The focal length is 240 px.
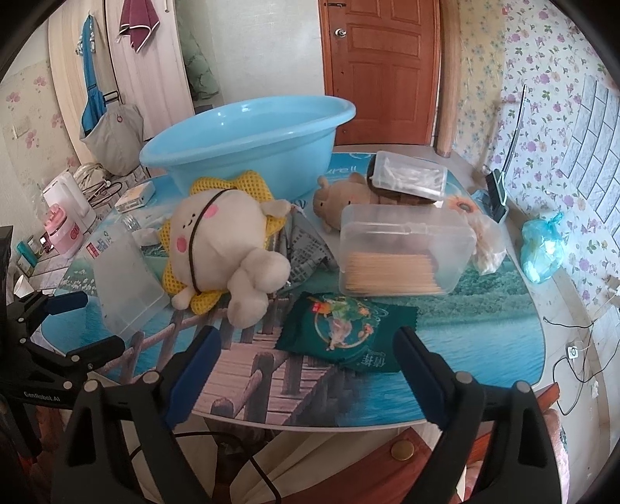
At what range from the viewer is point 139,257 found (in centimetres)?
17.2

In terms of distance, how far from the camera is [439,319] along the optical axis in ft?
0.489

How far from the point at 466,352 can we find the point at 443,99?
190.8 cm

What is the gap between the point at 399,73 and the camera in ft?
3.942

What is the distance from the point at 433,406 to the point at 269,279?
0.318 ft

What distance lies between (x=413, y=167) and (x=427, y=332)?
11.3 cm

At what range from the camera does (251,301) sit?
0.420 feet

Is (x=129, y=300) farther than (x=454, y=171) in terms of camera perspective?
No

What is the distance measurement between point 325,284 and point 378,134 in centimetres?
180.1

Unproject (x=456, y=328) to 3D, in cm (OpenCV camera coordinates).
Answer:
(10.8, 4.8, 14.2)

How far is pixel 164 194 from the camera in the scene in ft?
1.034

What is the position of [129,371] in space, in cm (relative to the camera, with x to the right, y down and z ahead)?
(-13.9, 8.6, 13.1)

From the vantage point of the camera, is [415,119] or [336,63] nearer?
[336,63]

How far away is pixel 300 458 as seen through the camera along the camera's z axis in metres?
0.150

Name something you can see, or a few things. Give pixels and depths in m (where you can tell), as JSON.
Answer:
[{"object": "large light-blue plastic basin", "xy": [248, 144], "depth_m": 0.150}, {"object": "brown plush animal", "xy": [345, 198], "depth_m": 0.186}, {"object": "dark green snack packet", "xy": [345, 330], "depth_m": 0.142}, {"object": "yellow mesh collar", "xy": [257, 186]}]

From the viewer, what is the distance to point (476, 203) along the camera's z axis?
9.64 inches

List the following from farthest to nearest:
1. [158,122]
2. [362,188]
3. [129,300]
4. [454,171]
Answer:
1. [454,171]
2. [158,122]
3. [362,188]
4. [129,300]

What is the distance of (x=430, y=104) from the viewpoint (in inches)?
54.10
